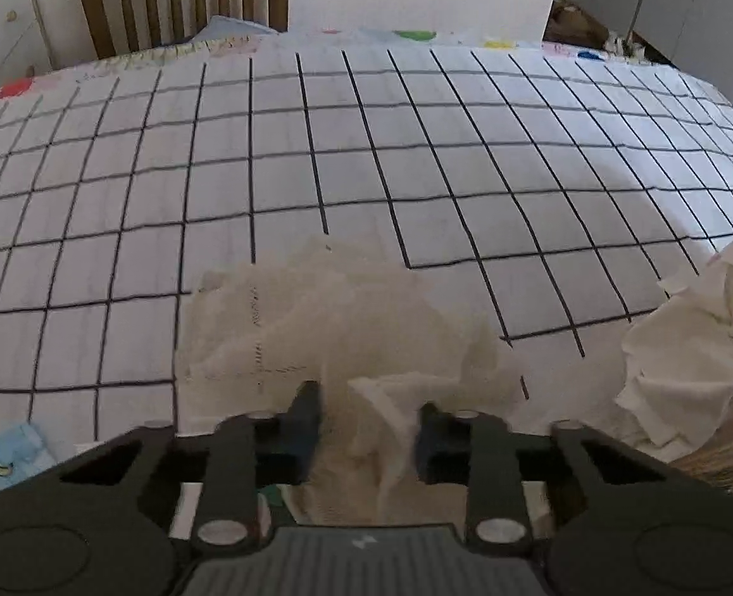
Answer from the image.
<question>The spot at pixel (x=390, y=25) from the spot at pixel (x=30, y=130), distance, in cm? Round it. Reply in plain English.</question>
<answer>Taking depth into account, the spot at pixel (x=390, y=25) and the spot at pixel (x=30, y=130) are 97 centimetres apart.</answer>
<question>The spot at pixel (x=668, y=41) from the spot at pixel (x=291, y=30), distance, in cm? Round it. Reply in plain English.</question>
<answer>Taking depth into account, the spot at pixel (x=668, y=41) and the spot at pixel (x=291, y=30) are 198 centimetres apart.</answer>
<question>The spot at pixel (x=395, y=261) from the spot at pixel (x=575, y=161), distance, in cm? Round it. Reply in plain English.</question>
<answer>Taking depth into account, the spot at pixel (x=395, y=261) and the spot at pixel (x=575, y=161) are 17 centimetres apart.</answer>
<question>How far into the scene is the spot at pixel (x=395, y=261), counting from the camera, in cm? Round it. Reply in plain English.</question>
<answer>In camera coordinates, the spot at pixel (x=395, y=261) has a depth of 24 centimetres.</answer>
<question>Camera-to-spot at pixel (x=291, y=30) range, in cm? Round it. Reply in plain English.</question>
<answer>Along the camera's viewing axis, the spot at pixel (x=291, y=30) is 97 centimetres out.</answer>
